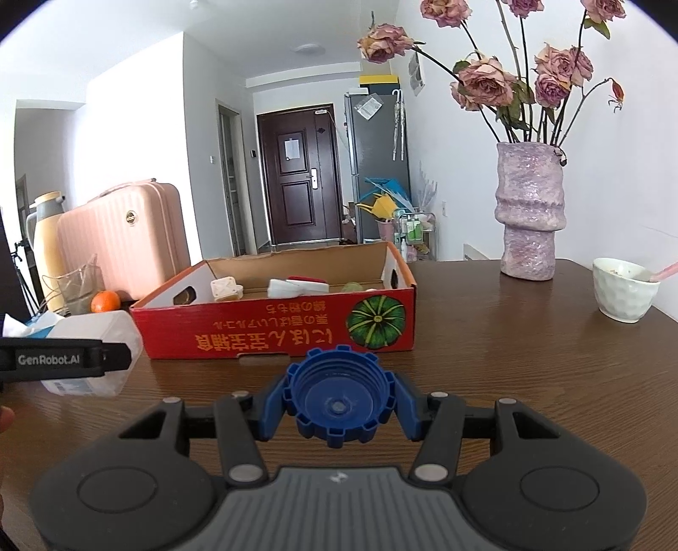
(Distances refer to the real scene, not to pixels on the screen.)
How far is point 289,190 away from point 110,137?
2.84 metres

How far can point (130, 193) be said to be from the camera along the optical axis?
0.47 meters

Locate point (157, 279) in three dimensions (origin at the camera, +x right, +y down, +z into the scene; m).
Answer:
(-0.357, -0.053, 0.542)

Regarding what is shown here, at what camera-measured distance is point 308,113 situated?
4127mm

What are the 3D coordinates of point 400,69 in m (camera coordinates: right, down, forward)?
(0.572, -2.256, 2.343)

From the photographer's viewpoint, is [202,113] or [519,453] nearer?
[519,453]

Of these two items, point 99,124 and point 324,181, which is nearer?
point 99,124

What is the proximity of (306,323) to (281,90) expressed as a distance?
4961 millimetres

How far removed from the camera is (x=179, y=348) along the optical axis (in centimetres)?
33.7

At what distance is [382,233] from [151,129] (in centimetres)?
246.6

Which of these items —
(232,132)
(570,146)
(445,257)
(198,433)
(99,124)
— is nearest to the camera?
(198,433)

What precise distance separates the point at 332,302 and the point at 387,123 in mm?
2962

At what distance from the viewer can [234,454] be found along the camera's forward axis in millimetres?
63

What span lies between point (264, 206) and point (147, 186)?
443.6 centimetres

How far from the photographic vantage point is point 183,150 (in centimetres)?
235.5

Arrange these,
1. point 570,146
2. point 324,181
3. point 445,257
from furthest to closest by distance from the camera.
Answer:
point 324,181, point 445,257, point 570,146

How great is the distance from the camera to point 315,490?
0.05 metres

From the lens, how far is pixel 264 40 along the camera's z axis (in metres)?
2.51

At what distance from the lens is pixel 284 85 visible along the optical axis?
387.5 centimetres

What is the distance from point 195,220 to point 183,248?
92.57 inches

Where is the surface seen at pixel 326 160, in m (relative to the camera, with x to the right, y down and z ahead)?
(-0.200, -2.198, 4.420)

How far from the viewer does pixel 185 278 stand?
0.45 metres
